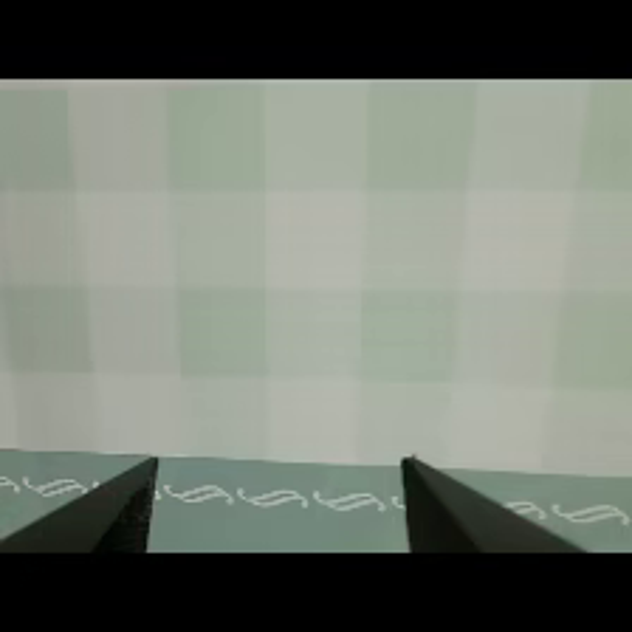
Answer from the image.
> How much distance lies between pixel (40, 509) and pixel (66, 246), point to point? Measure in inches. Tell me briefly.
Around 5.3 inches, point to point.
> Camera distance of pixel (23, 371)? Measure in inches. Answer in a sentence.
That's 12.0 inches.
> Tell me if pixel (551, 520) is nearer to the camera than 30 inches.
yes
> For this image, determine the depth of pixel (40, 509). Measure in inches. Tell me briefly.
Depth: 12.8 inches.
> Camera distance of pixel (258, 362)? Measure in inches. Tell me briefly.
11.4 inches or so.
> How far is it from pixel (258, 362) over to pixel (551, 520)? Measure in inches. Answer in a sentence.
My estimate is 6.0 inches.
